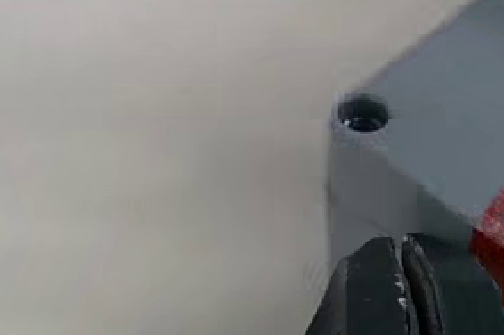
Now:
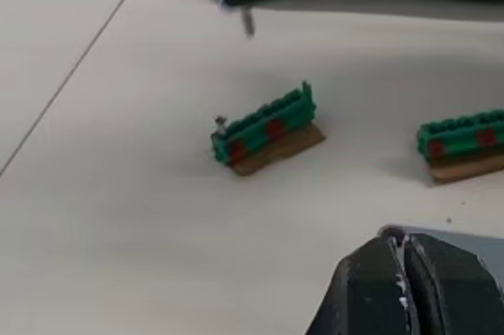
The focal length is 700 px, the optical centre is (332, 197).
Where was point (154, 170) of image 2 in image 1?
out of view
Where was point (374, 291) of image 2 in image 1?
on the gripper
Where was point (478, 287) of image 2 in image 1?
on the gripper
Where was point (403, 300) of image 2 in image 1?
on the gripper
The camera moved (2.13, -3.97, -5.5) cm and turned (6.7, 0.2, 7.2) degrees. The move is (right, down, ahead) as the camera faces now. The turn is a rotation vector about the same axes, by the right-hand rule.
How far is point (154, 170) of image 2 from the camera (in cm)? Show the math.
Same point in image 1: out of view, so can't triangulate
Estimated depth ≈ 30.2 cm
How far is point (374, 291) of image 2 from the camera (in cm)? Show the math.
Same point in image 1: it moves with the camera, so can't triangulate
Estimated depth ≈ 7.5 cm
